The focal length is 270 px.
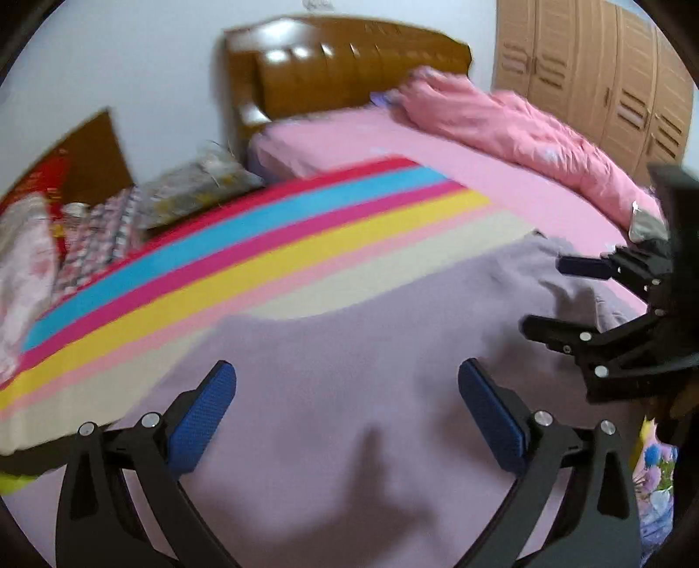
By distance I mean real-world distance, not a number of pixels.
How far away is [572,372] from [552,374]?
0.023m

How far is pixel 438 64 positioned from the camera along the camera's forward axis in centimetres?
126.1

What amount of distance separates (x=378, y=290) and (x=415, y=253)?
67 millimetres

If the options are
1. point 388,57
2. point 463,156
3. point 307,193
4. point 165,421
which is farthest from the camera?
point 388,57

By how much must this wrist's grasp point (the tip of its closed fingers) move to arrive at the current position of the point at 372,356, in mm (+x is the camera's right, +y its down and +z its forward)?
(17, 14, 55)

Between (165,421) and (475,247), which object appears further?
(475,247)

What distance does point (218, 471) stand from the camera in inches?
5.09

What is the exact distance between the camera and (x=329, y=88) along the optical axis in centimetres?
108.5

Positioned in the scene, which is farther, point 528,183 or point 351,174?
point 528,183

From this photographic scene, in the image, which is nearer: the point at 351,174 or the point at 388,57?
the point at 351,174

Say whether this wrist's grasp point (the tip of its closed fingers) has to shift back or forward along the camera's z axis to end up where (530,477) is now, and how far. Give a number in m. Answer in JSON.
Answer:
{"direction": "back", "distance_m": 0.089}

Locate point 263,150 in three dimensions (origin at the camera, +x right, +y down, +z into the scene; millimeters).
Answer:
(-335, -538, 930)

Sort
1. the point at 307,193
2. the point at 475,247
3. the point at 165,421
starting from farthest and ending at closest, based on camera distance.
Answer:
the point at 307,193
the point at 475,247
the point at 165,421

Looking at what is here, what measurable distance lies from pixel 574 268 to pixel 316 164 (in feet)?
2.278

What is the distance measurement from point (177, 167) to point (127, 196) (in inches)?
12.14

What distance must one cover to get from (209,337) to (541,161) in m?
0.970

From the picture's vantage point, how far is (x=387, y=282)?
24.7 cm

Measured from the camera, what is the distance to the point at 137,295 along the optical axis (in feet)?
0.805

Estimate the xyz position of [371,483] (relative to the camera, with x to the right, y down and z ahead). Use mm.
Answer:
(14, 117, 129)

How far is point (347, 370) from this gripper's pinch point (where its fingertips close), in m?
0.053

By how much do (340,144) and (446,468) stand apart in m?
0.867

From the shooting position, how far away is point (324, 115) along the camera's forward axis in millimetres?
1091

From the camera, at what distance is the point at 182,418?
6.5cm

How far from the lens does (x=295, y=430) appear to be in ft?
0.494

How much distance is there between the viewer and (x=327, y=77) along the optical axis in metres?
1.043

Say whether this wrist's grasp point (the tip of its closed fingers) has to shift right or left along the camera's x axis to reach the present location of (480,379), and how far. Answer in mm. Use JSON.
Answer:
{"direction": "right", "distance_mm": 51}

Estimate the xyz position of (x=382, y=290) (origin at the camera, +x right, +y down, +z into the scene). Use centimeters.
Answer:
(3.0, 0.3, 24.1)
